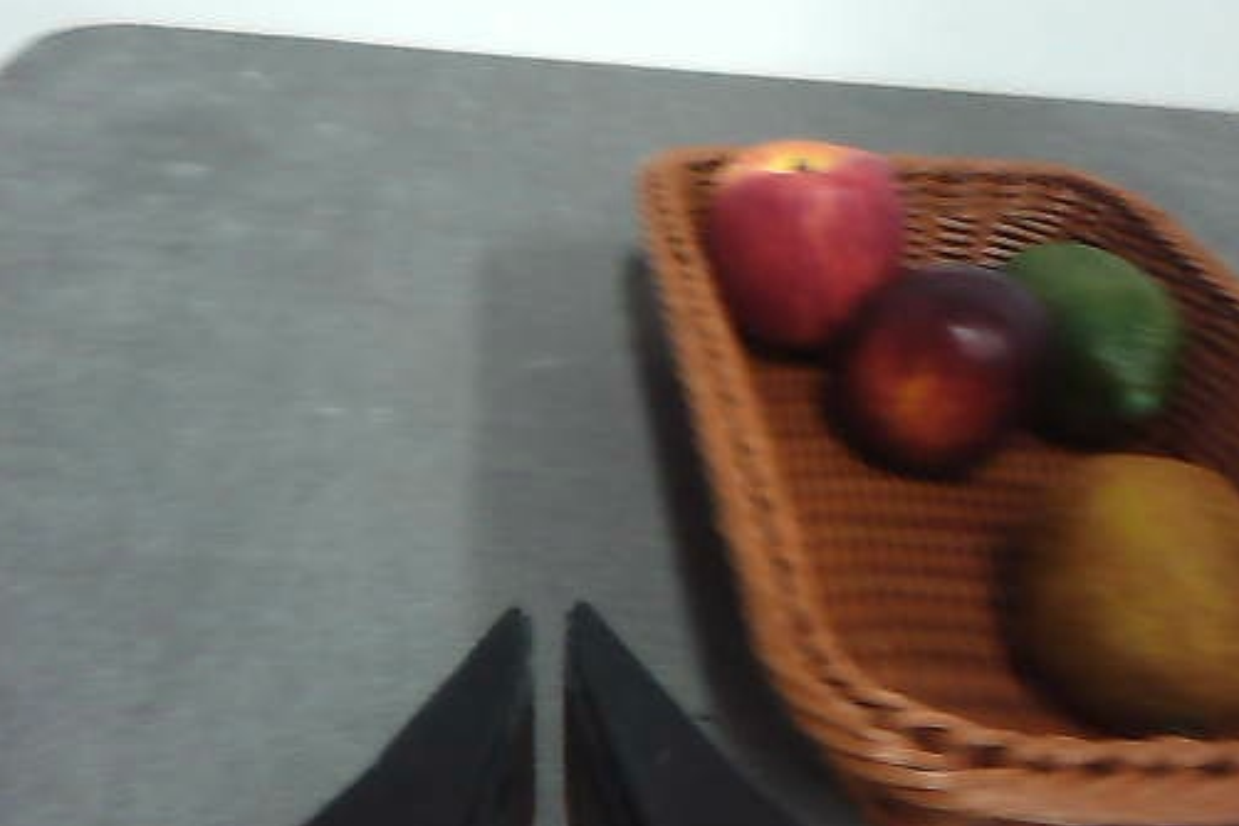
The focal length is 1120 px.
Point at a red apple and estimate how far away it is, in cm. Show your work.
Pixel: (807, 238)
Edge pixels: (804, 142), (804, 349)
Apparent size = 349 - 142 = 207 px
True size ≈ 7.4 cm
Depth = focal length · true size / apparent size = 1120 · 7.4 / 207 = 40.0 cm
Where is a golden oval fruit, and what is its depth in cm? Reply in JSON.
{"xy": [1166, 592], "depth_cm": 25.7}
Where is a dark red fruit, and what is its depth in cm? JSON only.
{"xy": [938, 364], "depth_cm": 33.0}
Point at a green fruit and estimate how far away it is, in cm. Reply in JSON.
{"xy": [1104, 332], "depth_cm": 35.2}
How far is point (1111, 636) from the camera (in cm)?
26.1
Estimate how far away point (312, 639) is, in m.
0.293
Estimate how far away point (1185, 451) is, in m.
0.361
